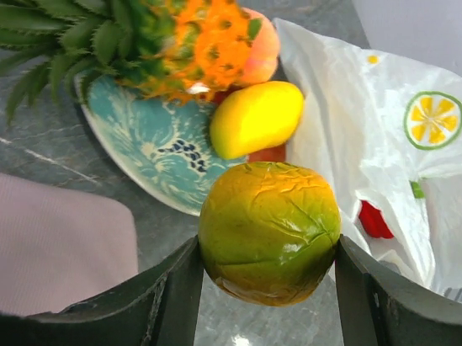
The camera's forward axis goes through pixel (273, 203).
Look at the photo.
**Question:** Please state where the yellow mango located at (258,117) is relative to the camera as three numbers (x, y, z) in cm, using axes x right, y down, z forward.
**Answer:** (-1.4, -7.9, 30.3)

